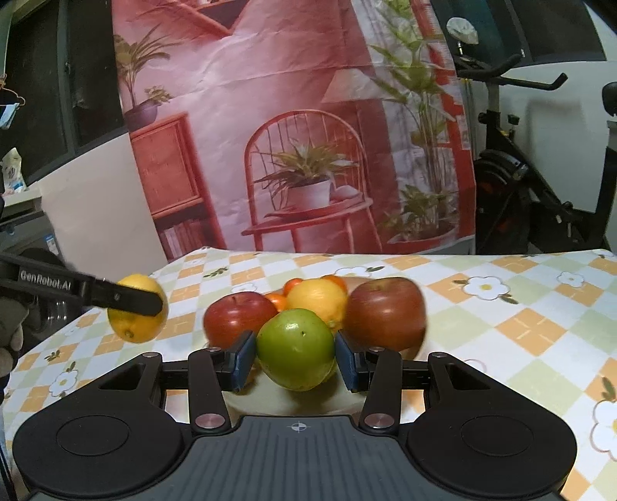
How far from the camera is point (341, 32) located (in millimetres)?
736

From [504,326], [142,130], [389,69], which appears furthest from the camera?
[389,69]

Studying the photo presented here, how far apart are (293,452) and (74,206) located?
1.46 m

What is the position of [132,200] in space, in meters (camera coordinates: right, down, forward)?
(-0.717, -0.301, 1.096)

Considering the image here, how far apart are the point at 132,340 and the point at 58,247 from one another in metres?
1.34

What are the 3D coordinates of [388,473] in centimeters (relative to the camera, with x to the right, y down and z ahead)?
(1.7, 3.7, 4.1)

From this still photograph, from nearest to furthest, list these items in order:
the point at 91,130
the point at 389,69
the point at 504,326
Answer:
the point at 504,326 → the point at 389,69 → the point at 91,130

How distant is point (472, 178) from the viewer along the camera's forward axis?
993 mm

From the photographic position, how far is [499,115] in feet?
2.70

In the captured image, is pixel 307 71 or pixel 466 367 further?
pixel 307 71

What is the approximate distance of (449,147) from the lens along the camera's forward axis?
3.088ft

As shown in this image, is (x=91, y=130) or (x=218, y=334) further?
(x=91, y=130)

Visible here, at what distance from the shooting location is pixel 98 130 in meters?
1.06

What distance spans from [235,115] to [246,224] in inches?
14.14

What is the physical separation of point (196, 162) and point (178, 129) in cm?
12.7

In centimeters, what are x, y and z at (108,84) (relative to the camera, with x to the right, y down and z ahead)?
(-94.9, -93.7, 99.4)

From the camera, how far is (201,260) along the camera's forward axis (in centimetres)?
61.8

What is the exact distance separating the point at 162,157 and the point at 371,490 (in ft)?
3.11

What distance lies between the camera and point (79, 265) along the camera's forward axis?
1.11 m

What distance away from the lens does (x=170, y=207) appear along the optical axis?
844mm

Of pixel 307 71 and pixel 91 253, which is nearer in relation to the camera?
pixel 307 71

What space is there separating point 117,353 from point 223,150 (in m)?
0.70

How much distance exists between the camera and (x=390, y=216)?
100.3 centimetres
